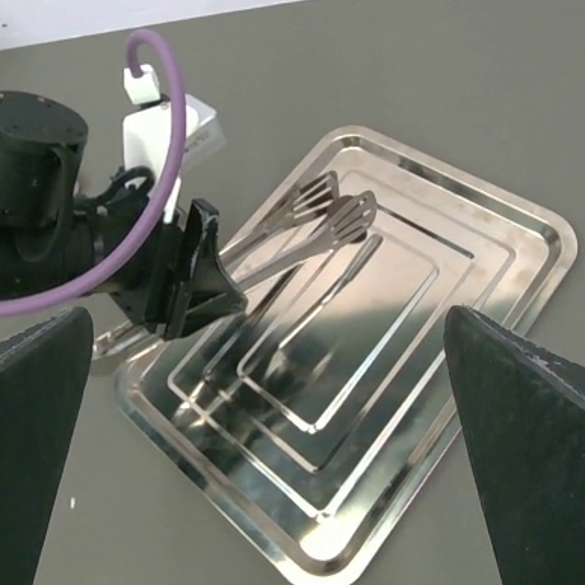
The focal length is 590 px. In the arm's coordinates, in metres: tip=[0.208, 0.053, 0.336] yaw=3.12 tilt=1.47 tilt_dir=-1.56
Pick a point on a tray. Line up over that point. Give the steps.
Tray: pixel (478, 278)
Going straight down, the gripper lands at: (384, 521)
Error right in the picture ≈ 0.094 m
Error up in the picture ≈ 0.179 m
Picture right, in the arm's axes = (cos(yaw), sin(yaw)) = (cos(3.12), sin(3.12)) = (-1.000, 0.022)
Picture up, in the arm's axes = (-sin(yaw), cos(yaw)) = (-0.022, -1.000)
Move = error right × picture right + error up × picture up = 0.094 × (-1.000, 0.022) + 0.179 × (-0.022, -1.000) = (-0.098, -0.177) m
Goal = tip + move = (0.208, 0.053) + (-0.098, -0.177) = (0.110, -0.124) m
Distance to move = √((-0.098)² + (-0.177)²) = 0.202 m
Lined up before the move (within 0.02 m)? 0.202 ≥ 0.02, so no
